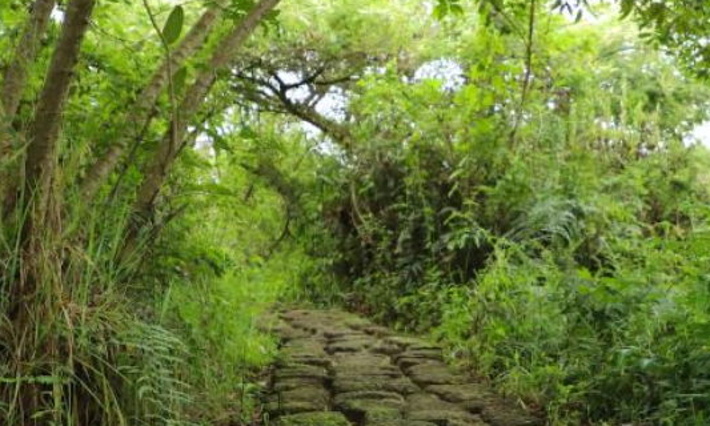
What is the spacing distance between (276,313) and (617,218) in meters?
3.00

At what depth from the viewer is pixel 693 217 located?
4816 millimetres

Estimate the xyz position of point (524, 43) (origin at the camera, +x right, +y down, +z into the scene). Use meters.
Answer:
(1.63, -1.63, 8.85)

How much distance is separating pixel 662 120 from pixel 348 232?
3.31m

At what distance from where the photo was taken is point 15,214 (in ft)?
9.64

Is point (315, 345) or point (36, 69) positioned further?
point (315, 345)

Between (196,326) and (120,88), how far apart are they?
1153 mm

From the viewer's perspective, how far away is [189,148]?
4.50 metres

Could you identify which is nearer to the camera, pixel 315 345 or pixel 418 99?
pixel 315 345

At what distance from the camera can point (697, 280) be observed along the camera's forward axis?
3.17 metres

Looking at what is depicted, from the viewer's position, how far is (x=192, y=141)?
172 inches

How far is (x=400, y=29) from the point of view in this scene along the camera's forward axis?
11634 mm

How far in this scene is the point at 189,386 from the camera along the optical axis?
12.3 ft

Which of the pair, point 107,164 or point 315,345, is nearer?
point 107,164

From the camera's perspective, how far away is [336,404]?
446 centimetres

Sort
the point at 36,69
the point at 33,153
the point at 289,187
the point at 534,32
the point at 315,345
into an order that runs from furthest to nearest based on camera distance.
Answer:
1. the point at 289,187
2. the point at 534,32
3. the point at 315,345
4. the point at 36,69
5. the point at 33,153

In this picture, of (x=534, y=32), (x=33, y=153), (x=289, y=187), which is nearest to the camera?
(x=33, y=153)

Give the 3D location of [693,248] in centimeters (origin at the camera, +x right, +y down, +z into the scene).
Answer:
(128, 13, 340)

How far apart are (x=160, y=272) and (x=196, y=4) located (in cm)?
144

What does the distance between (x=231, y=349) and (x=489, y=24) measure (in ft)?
8.41

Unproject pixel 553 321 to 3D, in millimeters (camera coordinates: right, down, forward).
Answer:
(1031, 563, 4722)

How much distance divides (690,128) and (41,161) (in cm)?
717

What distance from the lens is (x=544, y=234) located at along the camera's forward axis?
6.88 m
